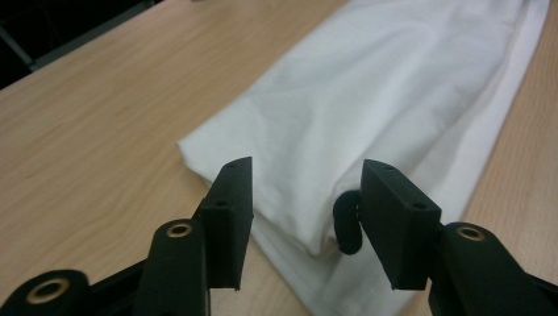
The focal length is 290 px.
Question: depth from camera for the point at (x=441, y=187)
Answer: 159 mm, roughly.

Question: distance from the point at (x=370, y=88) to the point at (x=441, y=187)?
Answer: I get 84 mm.

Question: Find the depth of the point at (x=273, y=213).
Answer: Roughly 160 mm.

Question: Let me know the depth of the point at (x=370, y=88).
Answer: 204 mm from the camera.

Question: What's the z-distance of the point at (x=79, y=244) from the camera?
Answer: The depth is 185 mm.

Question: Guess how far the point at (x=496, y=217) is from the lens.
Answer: I'd estimate 143 mm.

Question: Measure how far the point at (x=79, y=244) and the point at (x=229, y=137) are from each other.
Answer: About 121 mm, straight-line.

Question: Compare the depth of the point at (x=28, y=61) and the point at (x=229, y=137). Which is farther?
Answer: The point at (x=28, y=61) is farther.

